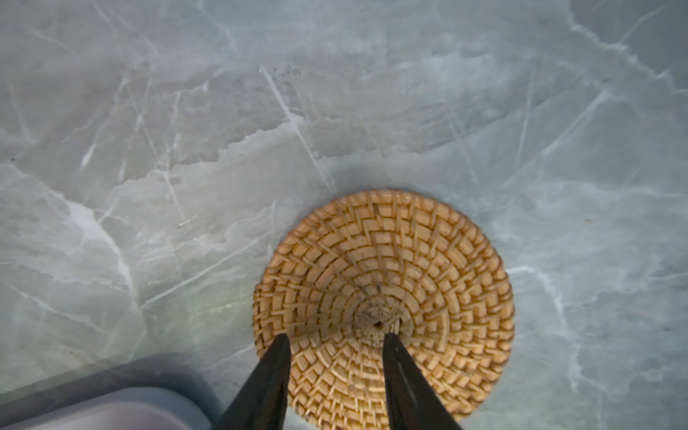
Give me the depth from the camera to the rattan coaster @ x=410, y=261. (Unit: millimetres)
around 99 mm
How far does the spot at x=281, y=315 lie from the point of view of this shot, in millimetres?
around 104 mm
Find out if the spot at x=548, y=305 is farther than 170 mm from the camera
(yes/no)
no
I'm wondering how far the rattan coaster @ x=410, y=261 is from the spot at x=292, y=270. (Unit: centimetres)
around 4.9 cm
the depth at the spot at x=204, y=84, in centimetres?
around 9.5 cm
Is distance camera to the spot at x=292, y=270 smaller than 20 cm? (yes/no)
yes
